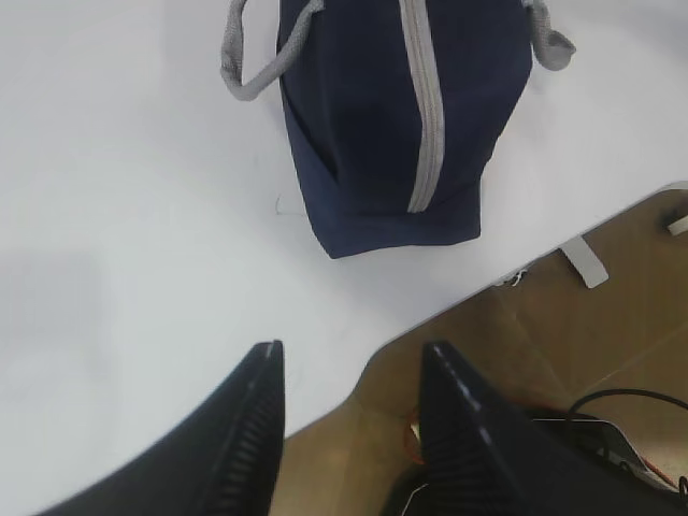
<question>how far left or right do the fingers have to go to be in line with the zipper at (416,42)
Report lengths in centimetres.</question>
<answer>right by 3.3 centimetres</answer>
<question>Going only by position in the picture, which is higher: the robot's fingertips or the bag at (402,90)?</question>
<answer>the bag at (402,90)</answer>
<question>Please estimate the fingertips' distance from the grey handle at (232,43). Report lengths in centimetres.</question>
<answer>34.7 centimetres</answer>
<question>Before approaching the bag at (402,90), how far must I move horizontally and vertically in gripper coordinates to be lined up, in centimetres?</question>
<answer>right by 2.7 centimetres and up by 4.9 centimetres</answer>
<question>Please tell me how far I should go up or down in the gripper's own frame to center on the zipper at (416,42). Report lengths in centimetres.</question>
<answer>up by 7.3 centimetres</answer>
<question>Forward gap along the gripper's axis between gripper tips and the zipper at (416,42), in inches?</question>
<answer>7.7 inches</answer>
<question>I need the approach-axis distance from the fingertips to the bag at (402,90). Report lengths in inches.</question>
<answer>7.7 inches</answer>
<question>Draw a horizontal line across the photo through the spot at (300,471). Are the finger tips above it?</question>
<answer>yes</answer>
